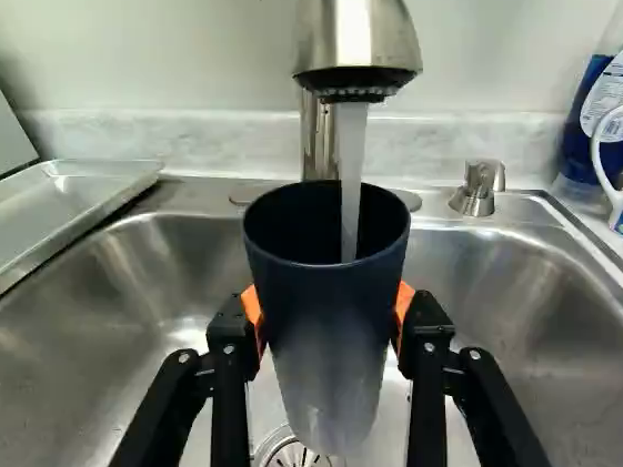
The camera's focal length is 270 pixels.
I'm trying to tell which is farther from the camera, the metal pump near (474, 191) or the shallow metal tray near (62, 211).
The shallow metal tray is more distant.
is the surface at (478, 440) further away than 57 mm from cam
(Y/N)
Y
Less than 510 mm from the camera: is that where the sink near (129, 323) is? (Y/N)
Y
